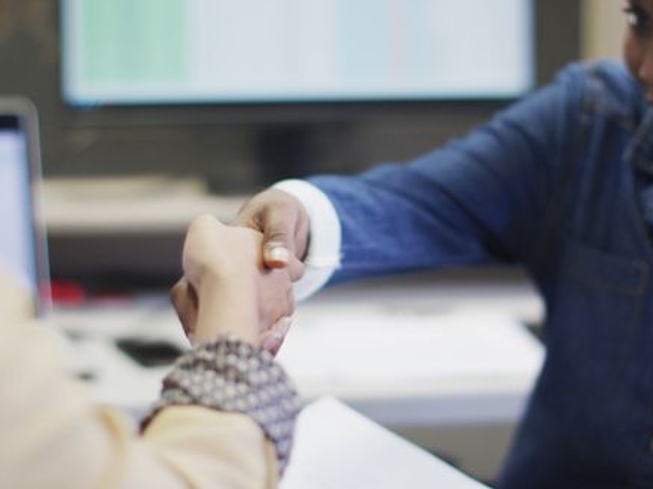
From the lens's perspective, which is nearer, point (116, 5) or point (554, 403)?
point (554, 403)

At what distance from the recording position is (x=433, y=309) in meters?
1.59

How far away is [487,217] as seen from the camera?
3.53 feet

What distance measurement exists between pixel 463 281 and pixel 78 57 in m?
0.62

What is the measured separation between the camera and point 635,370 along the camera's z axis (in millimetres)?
1024

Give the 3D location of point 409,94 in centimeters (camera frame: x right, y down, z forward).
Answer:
(11, -20, 165)

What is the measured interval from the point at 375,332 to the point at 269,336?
27.4 inches

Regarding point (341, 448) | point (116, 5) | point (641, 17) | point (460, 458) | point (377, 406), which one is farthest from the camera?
point (460, 458)

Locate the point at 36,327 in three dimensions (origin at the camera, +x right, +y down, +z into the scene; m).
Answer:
(-0.12, 0.04, 0.53)

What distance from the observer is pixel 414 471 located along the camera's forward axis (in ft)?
2.63

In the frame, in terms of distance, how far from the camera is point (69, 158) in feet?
5.86

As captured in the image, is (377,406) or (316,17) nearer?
(377,406)

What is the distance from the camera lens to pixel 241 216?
914mm

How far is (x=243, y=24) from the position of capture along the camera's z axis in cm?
161

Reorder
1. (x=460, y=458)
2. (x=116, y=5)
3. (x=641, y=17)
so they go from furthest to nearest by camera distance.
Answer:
(x=460, y=458) → (x=116, y=5) → (x=641, y=17)

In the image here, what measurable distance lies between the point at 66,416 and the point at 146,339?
939mm

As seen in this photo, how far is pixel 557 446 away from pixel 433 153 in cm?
28

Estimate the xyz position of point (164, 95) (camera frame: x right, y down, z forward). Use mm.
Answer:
(-211, -194, 1635)

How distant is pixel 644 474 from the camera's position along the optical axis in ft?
3.29

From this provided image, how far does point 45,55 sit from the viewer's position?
5.69 ft

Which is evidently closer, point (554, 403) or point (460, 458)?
point (554, 403)

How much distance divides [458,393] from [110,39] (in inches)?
27.3

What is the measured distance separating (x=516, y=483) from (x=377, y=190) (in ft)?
0.98
